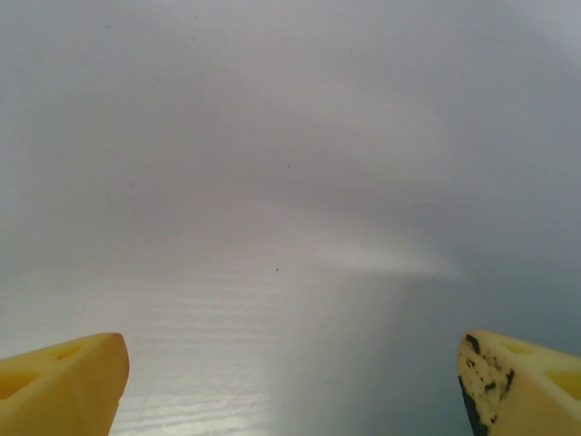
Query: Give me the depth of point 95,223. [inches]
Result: 4.9 inches.
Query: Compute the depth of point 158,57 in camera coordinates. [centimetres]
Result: 13.2 centimetres.
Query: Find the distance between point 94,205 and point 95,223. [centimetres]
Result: 0.6 centimetres.
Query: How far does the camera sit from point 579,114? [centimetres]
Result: 23.2 centimetres.
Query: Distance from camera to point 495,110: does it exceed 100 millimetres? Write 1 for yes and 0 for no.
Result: 1
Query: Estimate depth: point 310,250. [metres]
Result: 0.157 metres.
